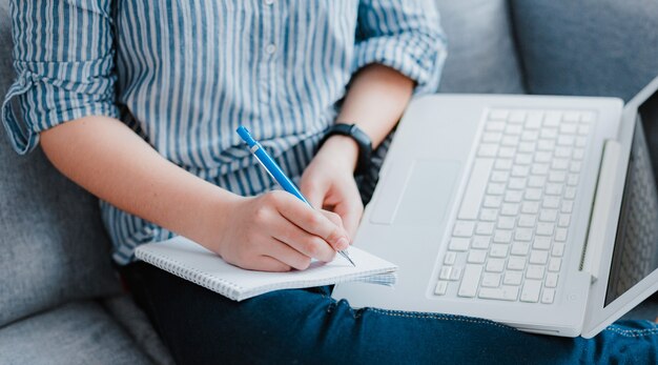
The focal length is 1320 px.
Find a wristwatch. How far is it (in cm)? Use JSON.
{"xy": [357, 139], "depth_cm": 134.3}
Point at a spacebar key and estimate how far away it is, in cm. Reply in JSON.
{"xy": [475, 188], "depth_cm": 129.1}
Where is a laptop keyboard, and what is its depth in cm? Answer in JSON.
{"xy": [516, 206], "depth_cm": 125.9}
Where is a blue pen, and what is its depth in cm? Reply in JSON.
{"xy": [275, 171], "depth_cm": 116.7}
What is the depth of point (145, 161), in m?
1.238
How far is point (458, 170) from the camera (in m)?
1.320
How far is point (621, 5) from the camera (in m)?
1.522
